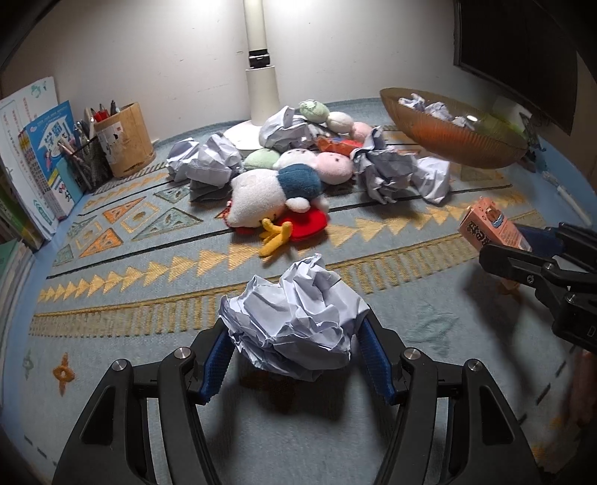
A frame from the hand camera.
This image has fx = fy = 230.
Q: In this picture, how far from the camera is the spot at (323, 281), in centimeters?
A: approx. 9.8 centimeters
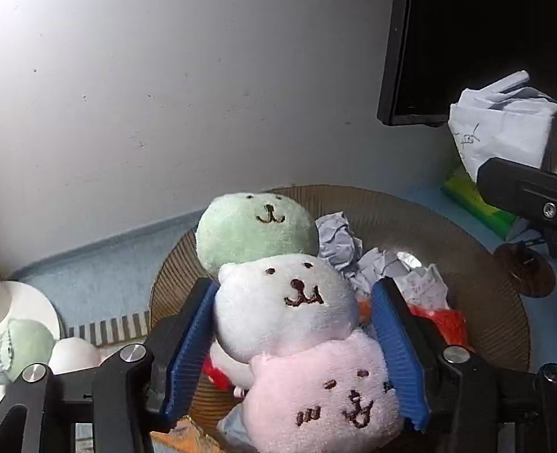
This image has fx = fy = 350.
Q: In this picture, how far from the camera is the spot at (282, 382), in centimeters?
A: approx. 9.0 centimeters
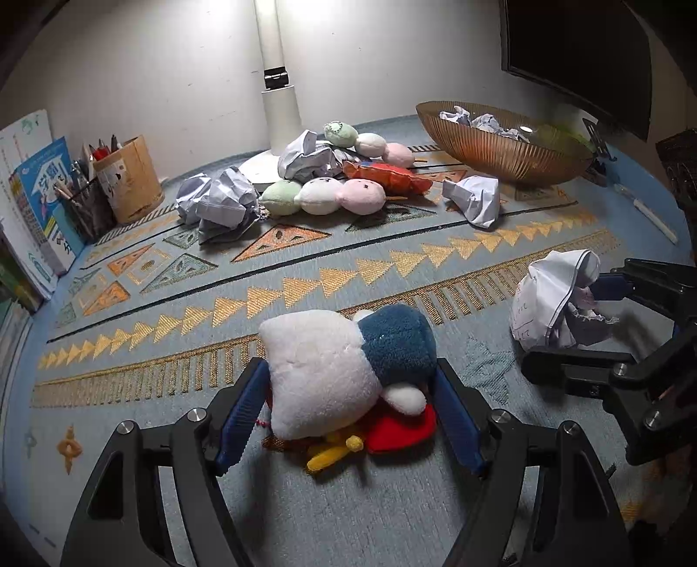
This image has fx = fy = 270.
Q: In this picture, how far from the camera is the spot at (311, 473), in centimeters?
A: approx. 10.1 centimeters
